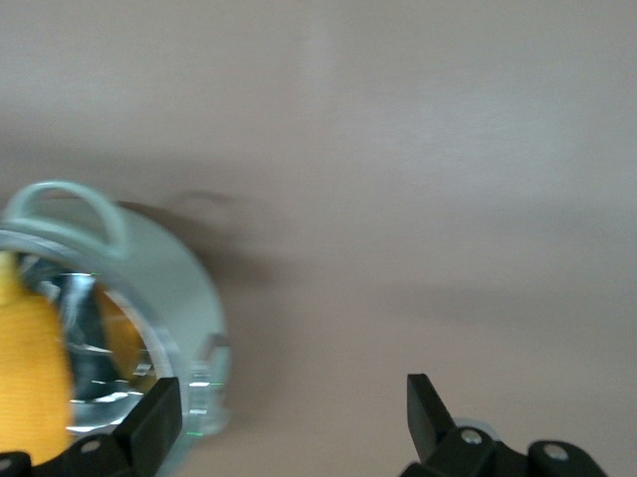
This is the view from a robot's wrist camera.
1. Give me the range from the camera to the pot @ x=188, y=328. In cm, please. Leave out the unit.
28.0
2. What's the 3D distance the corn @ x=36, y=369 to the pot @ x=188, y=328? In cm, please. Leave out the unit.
9.7
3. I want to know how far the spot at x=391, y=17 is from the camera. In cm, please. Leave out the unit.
33.0
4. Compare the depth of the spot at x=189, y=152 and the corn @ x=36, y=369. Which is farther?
spot at x=189, y=152
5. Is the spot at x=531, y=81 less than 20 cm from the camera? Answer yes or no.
No
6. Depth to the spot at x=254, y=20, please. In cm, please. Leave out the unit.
32.8
